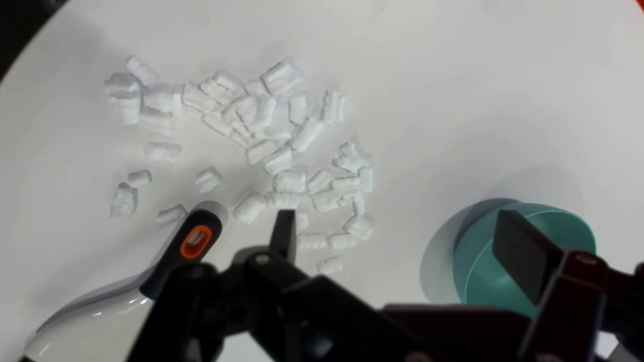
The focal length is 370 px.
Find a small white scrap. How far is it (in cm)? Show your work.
Pixel: (247, 211)
Edges: (239, 219), (263, 196)
Apparent size = √((263 - 239)² + (219 - 196)²) = 33 px
Physical size ≈ 3.6 cm
Distance = focal length · physical size / apparent size = 370 · 3.6 / 33 = 40.4 cm
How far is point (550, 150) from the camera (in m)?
0.462
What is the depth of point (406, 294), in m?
0.482
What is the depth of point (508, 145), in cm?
44.5
